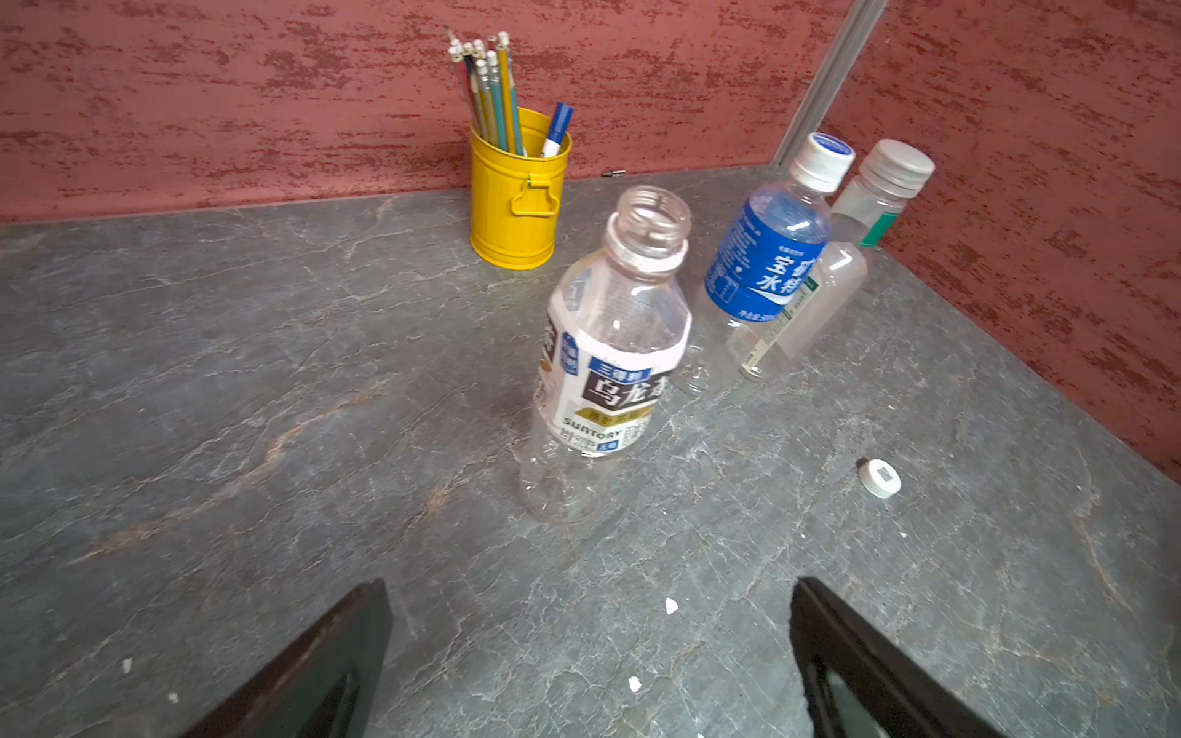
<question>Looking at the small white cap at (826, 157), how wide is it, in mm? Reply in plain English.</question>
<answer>The real-world width of the small white cap at (826, 157) is close to 29 millimeters.</answer>
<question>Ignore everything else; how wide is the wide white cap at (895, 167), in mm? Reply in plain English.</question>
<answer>The real-world width of the wide white cap at (895, 167) is close to 41 millimeters.</answer>
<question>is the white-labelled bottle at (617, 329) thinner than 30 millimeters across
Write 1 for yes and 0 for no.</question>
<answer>0</answer>
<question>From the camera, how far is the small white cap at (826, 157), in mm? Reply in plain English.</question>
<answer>In this image, the depth of the small white cap at (826, 157) is roughly 246 millimeters.</answer>
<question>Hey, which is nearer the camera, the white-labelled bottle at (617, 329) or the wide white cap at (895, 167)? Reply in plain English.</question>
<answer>Of the white-labelled bottle at (617, 329) and the wide white cap at (895, 167), the camera is closer to the white-labelled bottle.</answer>
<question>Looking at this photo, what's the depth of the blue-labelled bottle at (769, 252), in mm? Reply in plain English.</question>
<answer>The z-distance from the camera to the blue-labelled bottle at (769, 252) is 276 millimeters.</answer>
